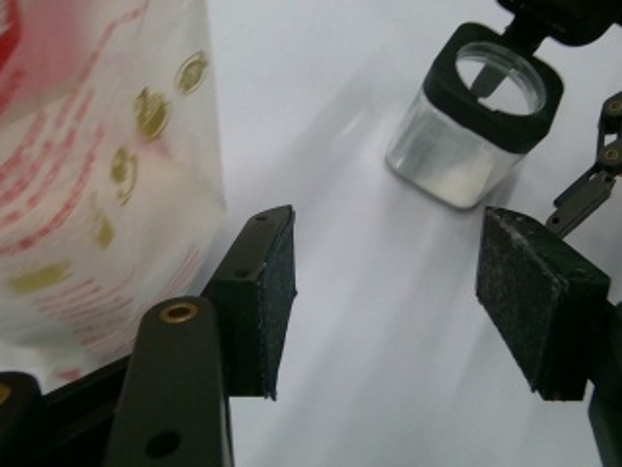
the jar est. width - 7cm
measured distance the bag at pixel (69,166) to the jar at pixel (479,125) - 19cm
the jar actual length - 10cm
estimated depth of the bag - 10cm
